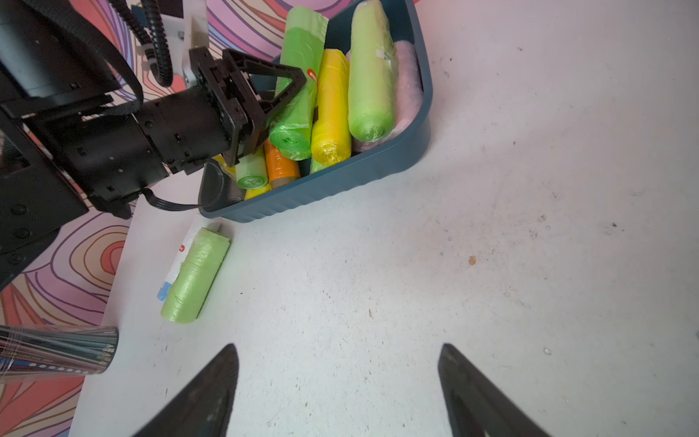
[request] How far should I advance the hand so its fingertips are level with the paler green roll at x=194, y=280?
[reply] 23.5 centimetres
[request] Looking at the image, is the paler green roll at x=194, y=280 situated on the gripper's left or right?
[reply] left
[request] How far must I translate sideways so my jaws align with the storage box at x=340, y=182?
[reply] 0.1 centimetres right
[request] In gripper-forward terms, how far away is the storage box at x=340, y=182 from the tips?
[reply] 20.9 centimetres
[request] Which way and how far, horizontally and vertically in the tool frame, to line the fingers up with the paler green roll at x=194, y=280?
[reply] 22.3 centimetres left / 16.2 centimetres down
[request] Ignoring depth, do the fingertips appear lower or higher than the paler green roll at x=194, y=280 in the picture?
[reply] lower
